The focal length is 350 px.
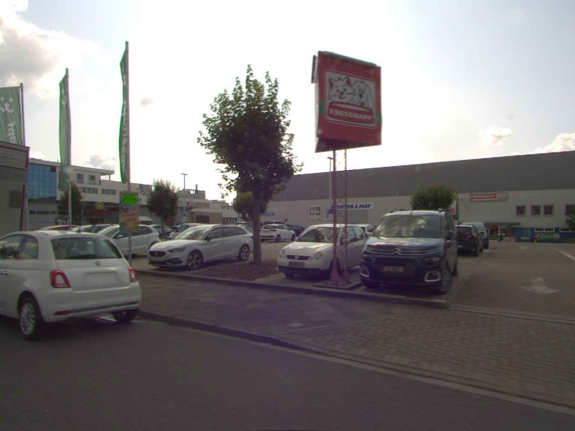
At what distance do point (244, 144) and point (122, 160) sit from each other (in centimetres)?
424

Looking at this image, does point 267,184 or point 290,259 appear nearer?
point 290,259

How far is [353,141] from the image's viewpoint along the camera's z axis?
26.6 ft

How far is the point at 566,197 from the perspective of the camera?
165 ft

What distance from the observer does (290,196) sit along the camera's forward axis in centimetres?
7443

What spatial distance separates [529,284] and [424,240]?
10.9 ft

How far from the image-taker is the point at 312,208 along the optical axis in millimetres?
71684

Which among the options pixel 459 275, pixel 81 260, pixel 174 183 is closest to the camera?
pixel 81 260

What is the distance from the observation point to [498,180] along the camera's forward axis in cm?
5475

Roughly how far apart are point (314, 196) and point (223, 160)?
195 ft

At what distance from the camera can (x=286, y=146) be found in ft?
40.6

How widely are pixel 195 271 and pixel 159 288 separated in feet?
9.18

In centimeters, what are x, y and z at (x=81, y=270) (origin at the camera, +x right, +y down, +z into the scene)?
(-303, 78, 514)

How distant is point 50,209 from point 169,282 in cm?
5397

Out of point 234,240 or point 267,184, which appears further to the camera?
point 234,240

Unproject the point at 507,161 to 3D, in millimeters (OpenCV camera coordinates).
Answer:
(33556, -8009, 54228)

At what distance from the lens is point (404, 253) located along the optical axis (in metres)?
7.25

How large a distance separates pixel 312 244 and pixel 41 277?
6.34m

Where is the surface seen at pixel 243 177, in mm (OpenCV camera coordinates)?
(-1550, -1250, 12313)

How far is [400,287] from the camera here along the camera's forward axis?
27.2 feet

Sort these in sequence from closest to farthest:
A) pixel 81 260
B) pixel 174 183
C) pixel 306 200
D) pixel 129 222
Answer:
1. pixel 81 260
2. pixel 129 222
3. pixel 174 183
4. pixel 306 200

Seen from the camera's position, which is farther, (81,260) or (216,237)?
(216,237)

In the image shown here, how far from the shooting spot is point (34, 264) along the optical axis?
5.04 m
